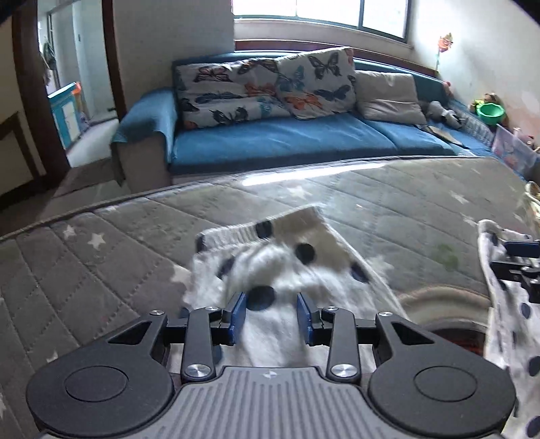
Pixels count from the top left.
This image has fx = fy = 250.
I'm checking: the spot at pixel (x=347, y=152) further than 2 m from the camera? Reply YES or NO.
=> NO
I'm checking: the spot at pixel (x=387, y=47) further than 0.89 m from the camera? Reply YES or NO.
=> YES
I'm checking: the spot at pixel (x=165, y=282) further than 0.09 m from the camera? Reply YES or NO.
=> YES
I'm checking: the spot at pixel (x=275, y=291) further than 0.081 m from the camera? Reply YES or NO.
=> YES
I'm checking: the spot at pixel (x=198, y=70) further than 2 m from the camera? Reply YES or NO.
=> NO
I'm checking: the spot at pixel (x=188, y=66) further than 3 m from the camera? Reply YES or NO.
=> NO
